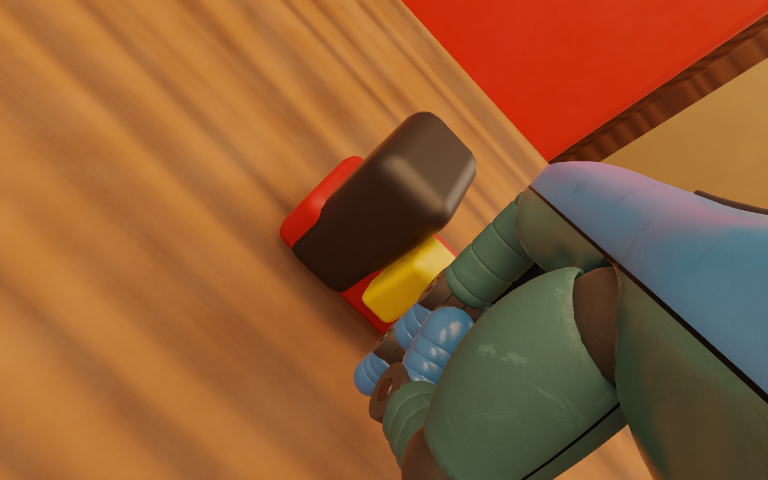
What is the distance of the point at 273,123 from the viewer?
0.26 meters

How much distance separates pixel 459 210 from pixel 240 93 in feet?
0.52

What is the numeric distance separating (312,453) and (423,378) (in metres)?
0.09

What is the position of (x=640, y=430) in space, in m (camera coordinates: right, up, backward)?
(0.036, -0.026, -0.068)

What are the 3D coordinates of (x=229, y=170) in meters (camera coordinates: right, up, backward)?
(-0.073, 0.033, -0.232)

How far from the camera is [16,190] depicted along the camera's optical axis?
0.568 ft

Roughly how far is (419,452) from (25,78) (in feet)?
0.67

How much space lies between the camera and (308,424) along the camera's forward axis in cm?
19.9

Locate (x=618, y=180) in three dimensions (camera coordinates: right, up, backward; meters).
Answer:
(0.048, 0.012, -0.101)

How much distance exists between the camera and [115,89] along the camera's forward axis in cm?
21.5

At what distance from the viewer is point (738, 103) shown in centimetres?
170.5

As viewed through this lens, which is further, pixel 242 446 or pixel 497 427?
pixel 242 446

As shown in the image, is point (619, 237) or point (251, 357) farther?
point (251, 357)

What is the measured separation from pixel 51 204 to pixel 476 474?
0.567 feet

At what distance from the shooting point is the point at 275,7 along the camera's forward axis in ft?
1.02

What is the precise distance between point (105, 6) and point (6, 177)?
106mm

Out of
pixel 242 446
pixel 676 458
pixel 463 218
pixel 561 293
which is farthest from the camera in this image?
pixel 463 218

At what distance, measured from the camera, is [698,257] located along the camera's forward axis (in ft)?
0.22

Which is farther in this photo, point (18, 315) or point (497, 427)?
point (18, 315)

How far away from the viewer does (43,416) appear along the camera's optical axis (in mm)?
149

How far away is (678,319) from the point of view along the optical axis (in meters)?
0.06

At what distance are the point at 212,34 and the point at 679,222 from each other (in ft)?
0.85

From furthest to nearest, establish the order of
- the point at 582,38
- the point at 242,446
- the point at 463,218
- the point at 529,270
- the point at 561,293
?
the point at 582,38
the point at 463,218
the point at 242,446
the point at 529,270
the point at 561,293
